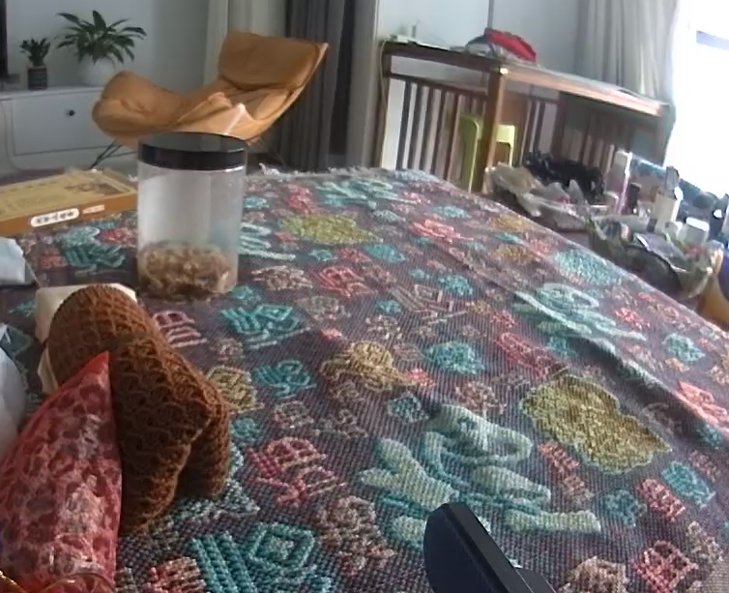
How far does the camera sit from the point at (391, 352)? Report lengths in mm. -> 422 millimetres.
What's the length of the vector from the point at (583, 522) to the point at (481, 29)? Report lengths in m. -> 3.029 metres.
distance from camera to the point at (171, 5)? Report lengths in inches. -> 109.3 inches.
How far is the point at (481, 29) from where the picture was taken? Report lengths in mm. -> 2874 millimetres.
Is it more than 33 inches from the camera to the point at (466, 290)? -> No.
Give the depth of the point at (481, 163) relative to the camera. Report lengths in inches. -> 88.3 inches.
